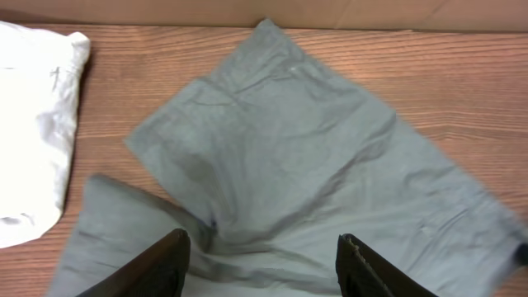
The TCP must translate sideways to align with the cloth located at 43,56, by 256 millimetres to the left.
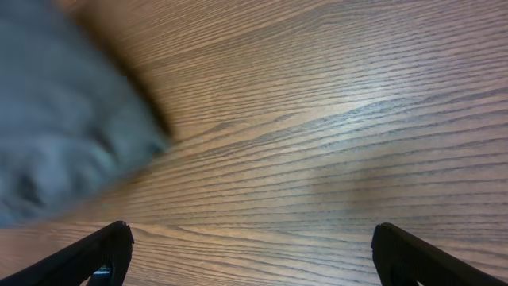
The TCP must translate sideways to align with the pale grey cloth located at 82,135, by 195 millimetres to the left.
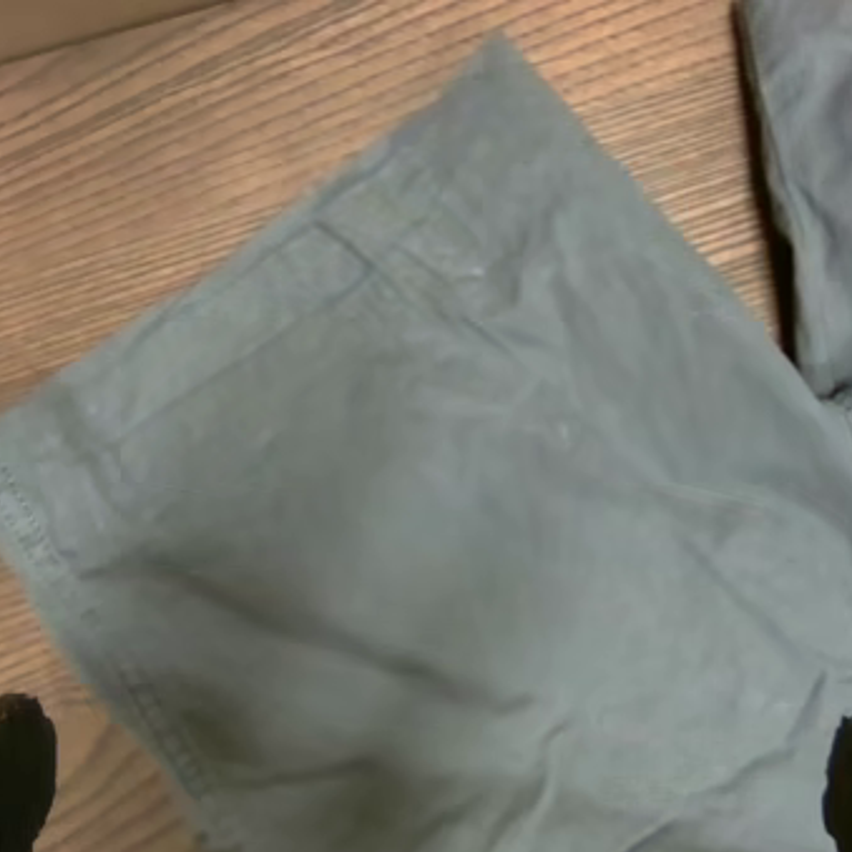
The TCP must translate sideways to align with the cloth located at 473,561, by 11 millimetres to the right.
